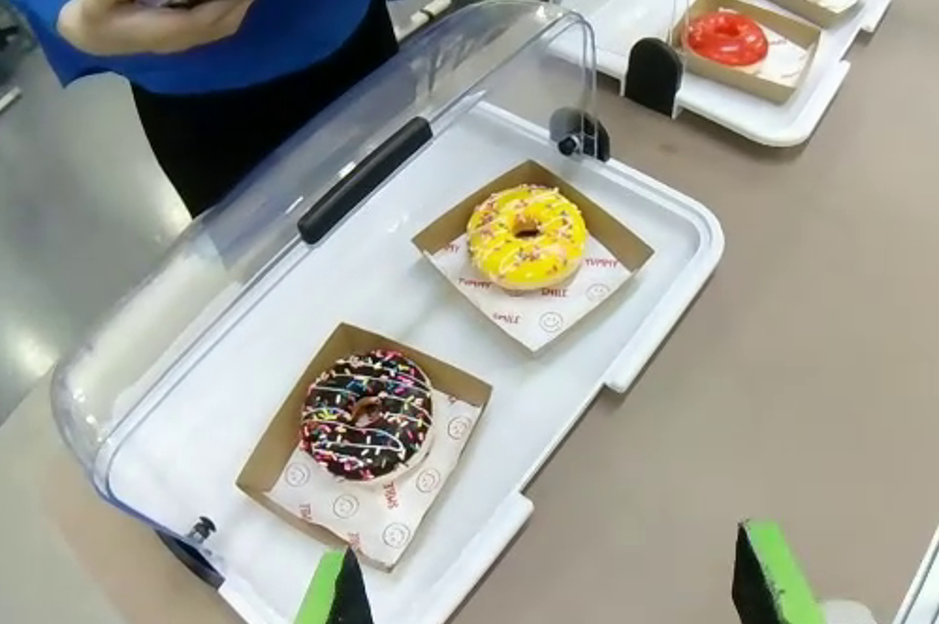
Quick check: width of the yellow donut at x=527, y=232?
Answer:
About 90mm.
